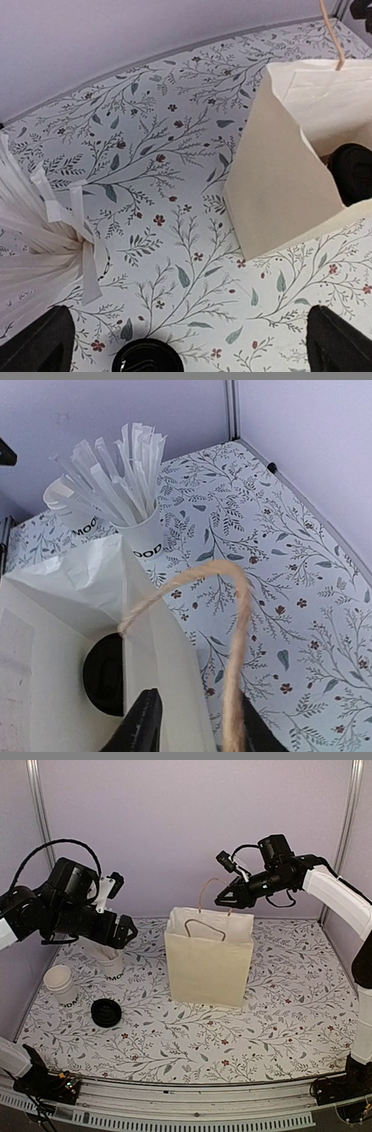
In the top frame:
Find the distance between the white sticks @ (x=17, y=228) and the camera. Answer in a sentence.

Measured from the camera, the white sticks @ (x=17, y=228) are 9.9 inches away.

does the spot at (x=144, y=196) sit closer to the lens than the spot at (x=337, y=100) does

no

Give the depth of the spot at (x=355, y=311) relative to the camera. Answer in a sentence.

The camera's distance to the spot at (x=355, y=311) comes out to 13.7 inches.

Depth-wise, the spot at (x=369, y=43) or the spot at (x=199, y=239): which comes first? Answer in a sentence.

Measured from the camera, the closer of the spot at (x=369, y=43) and the spot at (x=199, y=239) is the spot at (x=199, y=239).

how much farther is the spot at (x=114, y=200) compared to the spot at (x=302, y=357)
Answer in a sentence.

Relative to the camera, the spot at (x=114, y=200) is deeper than the spot at (x=302, y=357) by 4.0 inches.

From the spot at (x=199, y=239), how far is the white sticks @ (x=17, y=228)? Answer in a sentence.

The real-world distance between the spot at (x=199, y=239) and the white sticks @ (x=17, y=228) is approximately 9.7 inches.

